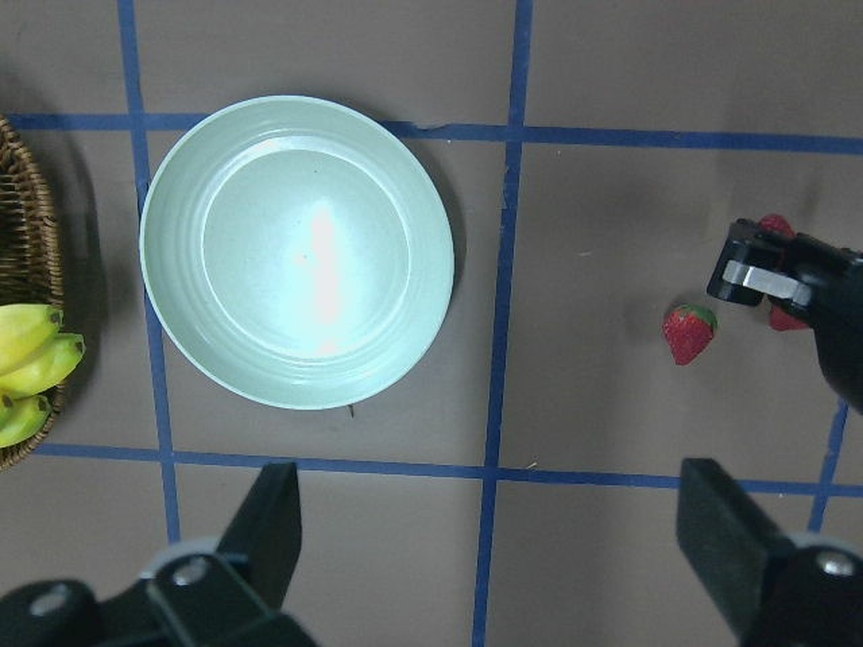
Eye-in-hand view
Are my fingertips within 30 inches of the mint plate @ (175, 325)? Return a boolean.
Answer: True
